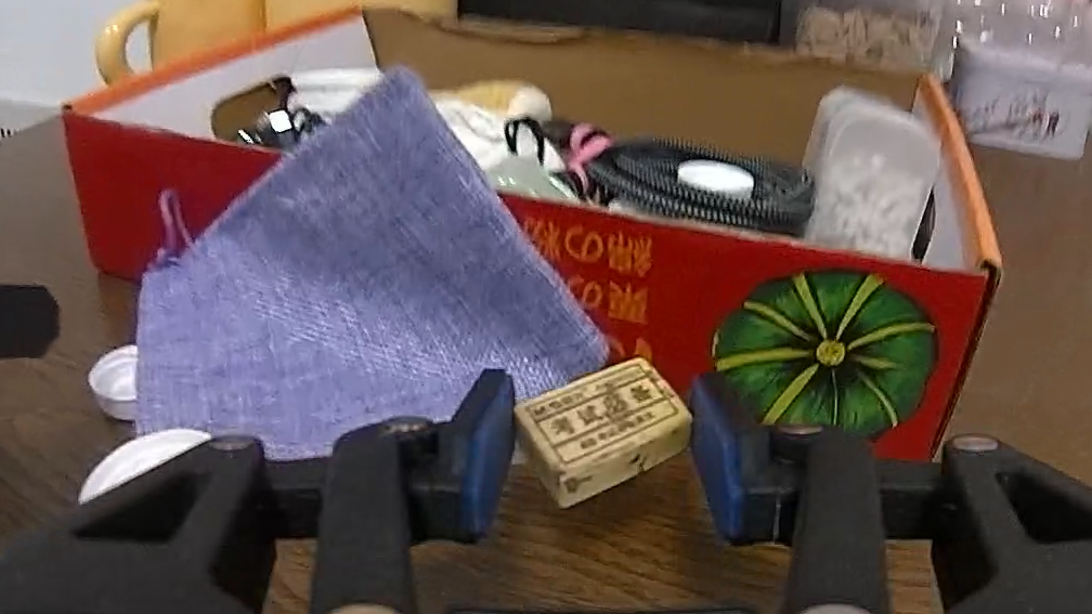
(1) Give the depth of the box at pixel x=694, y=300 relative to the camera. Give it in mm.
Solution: Its depth is about 207 millimetres.
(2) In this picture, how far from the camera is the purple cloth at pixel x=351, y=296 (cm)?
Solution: Roughly 23.5 centimetres from the viewpoint.
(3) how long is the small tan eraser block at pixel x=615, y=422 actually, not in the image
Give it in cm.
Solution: 3.0 centimetres end to end.
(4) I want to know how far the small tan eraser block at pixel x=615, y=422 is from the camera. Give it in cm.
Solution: About 14.3 centimetres.
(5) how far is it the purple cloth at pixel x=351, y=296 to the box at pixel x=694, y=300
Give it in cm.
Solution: Somewhere around 10.4 centimetres.
